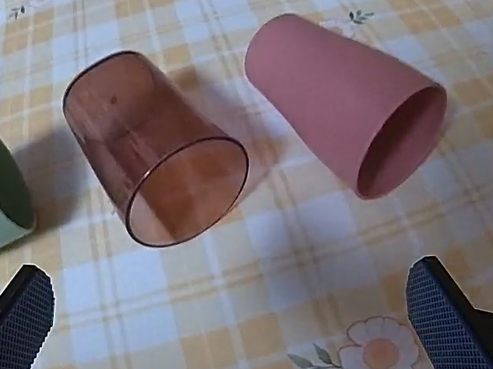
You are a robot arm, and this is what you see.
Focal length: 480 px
Splitting the image with a vertical line between the brown translucent cup at x=161, y=190 and the pink cup at x=364, y=113, is the pink cup at x=364, y=113 in the left or right part?
right
Reading the image from its left edge, does the brown translucent cup at x=161, y=190 come later than the pink cup at x=364, y=113?
no
